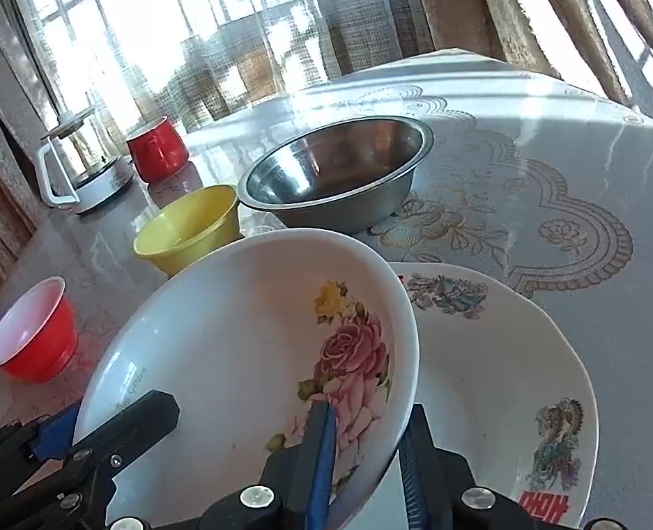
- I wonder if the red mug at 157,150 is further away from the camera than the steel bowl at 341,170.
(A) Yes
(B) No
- A
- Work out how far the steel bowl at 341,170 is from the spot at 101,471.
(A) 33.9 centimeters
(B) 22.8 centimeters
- A
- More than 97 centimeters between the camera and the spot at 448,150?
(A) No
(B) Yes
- A
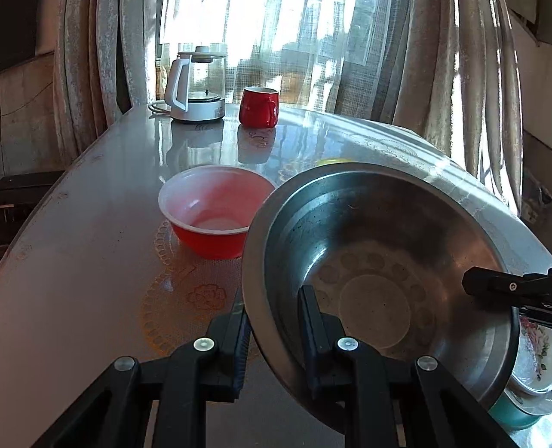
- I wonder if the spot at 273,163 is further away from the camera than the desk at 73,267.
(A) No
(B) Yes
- B
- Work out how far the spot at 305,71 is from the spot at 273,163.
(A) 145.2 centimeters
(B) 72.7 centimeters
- B
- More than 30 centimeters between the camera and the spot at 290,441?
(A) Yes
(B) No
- B
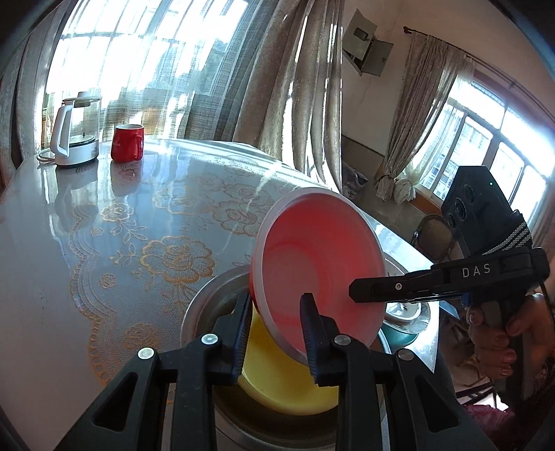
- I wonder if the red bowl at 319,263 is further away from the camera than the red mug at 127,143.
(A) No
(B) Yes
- A
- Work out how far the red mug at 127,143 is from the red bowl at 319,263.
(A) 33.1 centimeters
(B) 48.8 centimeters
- B
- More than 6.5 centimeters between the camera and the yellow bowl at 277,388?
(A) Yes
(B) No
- A
